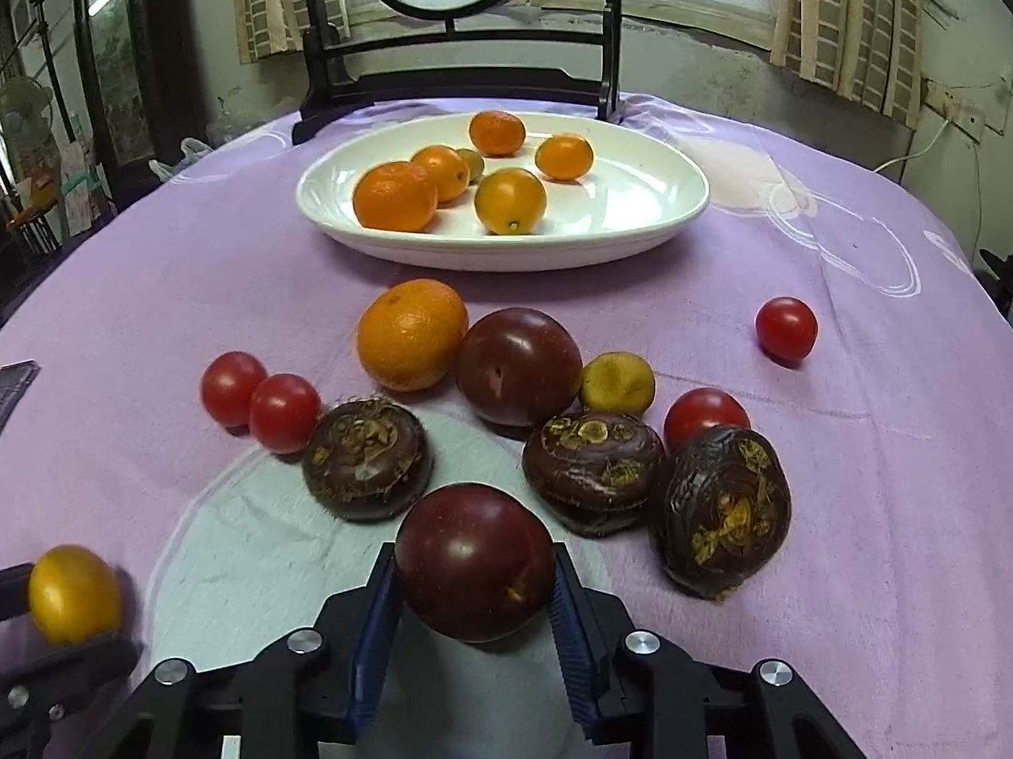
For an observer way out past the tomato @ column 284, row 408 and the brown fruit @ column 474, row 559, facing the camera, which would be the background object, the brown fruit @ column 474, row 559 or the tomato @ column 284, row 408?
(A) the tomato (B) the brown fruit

(B) the brown fruit

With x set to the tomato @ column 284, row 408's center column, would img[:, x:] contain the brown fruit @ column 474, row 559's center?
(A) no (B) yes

(B) yes

